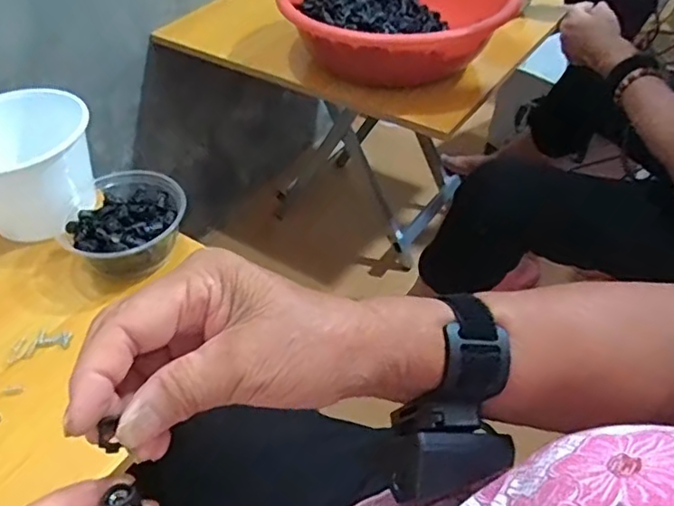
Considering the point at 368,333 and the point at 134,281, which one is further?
the point at 134,281

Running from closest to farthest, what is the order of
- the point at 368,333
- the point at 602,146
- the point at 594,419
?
1. the point at 368,333
2. the point at 594,419
3. the point at 602,146

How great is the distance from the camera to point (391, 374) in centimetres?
26.5

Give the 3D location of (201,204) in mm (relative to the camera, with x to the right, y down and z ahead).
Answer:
(-302, -108, 1282)

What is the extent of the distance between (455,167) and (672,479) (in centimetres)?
130.9

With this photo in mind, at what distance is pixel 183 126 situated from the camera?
3.863 ft

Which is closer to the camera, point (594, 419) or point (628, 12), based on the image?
point (594, 419)

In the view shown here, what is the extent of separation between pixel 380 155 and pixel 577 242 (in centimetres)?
67.9

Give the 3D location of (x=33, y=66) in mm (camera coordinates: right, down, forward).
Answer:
(-462, -283, 867)

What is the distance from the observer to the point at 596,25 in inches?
32.01

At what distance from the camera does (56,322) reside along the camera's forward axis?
55.0 cm

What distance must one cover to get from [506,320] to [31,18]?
2.820ft

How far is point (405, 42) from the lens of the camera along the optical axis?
77.3 centimetres

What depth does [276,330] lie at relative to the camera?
23.7cm

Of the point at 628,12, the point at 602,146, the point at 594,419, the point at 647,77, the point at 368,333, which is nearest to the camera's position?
the point at 368,333

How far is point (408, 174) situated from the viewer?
4.821 ft

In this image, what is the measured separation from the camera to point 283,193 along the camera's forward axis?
4.460 feet

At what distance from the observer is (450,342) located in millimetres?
276

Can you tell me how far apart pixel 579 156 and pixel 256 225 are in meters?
0.74

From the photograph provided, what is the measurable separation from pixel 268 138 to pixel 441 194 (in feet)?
1.41

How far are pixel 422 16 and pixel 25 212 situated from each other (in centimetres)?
68.9

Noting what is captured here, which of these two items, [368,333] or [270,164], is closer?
[368,333]

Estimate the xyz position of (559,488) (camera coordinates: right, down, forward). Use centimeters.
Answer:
(8.6, 9.1, 23.0)
